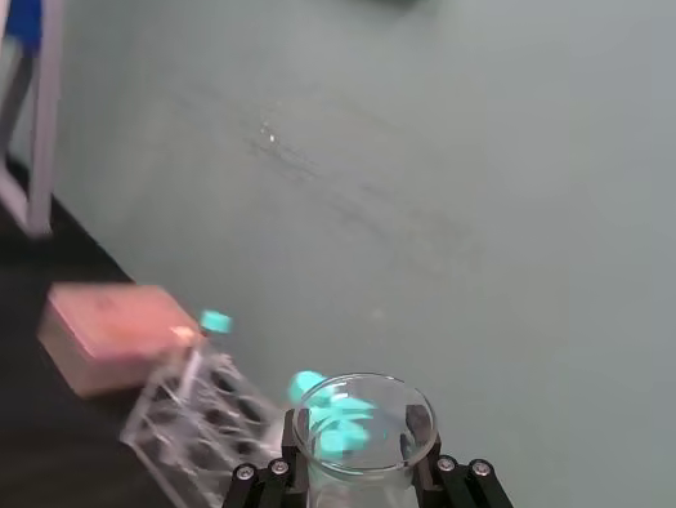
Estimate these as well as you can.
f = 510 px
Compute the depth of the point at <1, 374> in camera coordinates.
45.0 cm
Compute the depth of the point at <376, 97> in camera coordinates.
74.1 cm
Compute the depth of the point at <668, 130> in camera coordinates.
54.9 cm
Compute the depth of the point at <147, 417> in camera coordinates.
43.5 cm
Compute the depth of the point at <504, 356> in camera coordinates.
67.6 cm
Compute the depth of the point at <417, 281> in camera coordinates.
73.6 cm
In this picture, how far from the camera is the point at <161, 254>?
107.5 cm
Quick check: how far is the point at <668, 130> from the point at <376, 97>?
36.8 cm
